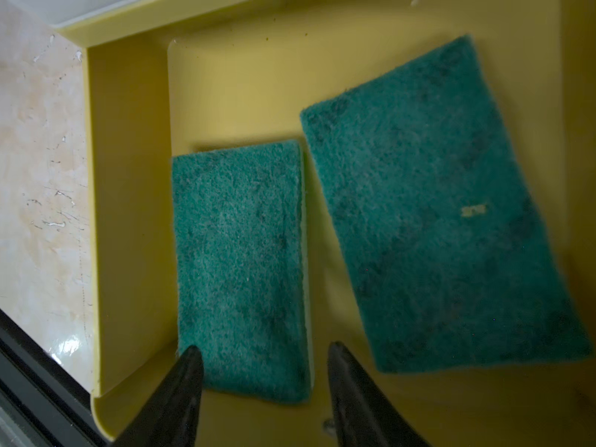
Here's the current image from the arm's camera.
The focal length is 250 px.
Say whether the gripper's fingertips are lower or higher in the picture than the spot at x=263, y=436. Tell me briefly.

In the picture, the gripper's fingertips appear higher than the spot at x=263, y=436.

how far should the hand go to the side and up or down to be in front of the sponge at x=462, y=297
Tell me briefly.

That's 0.073 metres right and 0.022 metres up.

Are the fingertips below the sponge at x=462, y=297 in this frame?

Yes.

